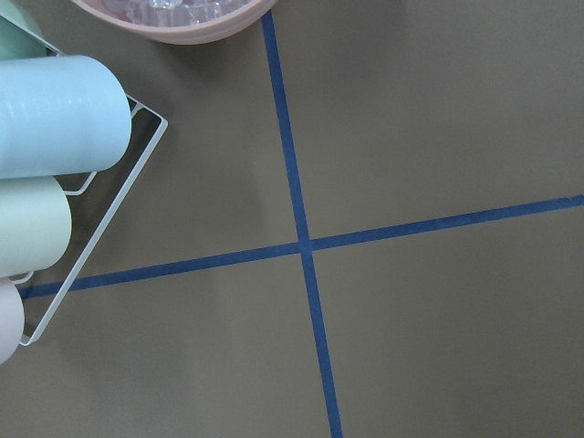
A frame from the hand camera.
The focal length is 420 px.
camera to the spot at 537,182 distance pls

~36.6 centimeters

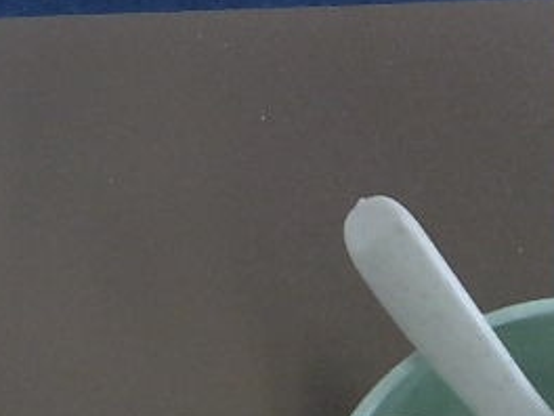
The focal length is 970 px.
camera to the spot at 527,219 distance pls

~27.6 centimeters

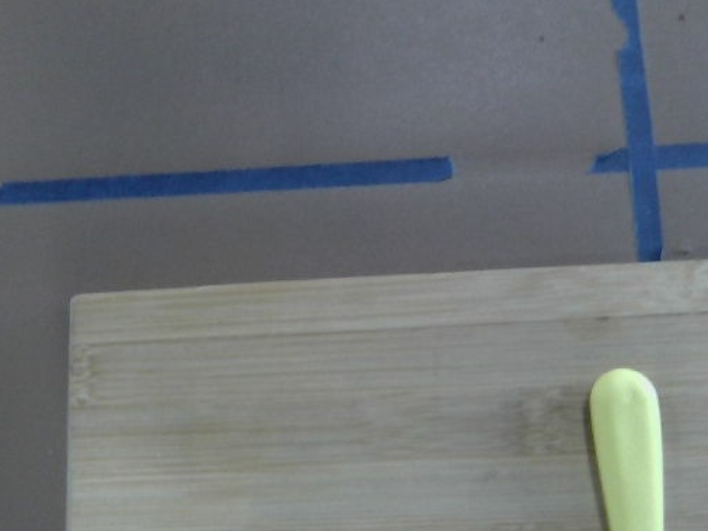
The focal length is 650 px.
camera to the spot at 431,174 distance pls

~25.9 centimeters

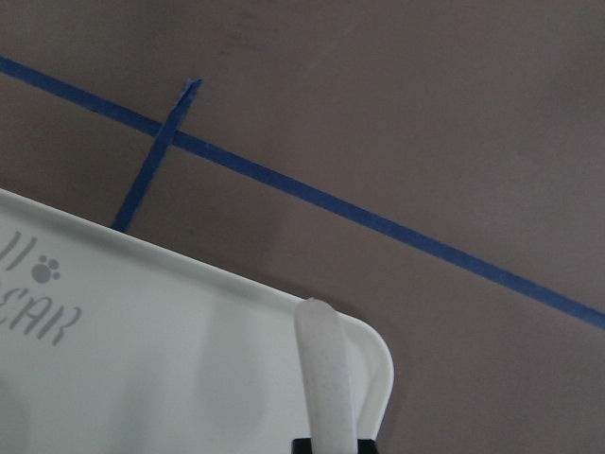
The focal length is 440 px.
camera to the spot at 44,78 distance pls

~27.2 centimeters

